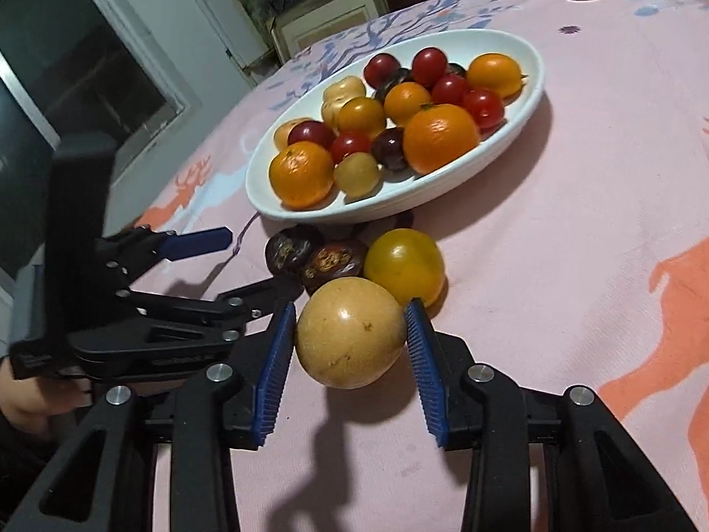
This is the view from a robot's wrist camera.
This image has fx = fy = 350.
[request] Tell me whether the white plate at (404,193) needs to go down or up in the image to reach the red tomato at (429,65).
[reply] up
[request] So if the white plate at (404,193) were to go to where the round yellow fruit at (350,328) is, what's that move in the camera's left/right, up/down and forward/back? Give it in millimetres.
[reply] left by 26 mm, down by 46 mm, back by 62 mm
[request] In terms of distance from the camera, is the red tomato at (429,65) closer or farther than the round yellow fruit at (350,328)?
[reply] farther
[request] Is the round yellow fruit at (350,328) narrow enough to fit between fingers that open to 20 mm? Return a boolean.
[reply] false
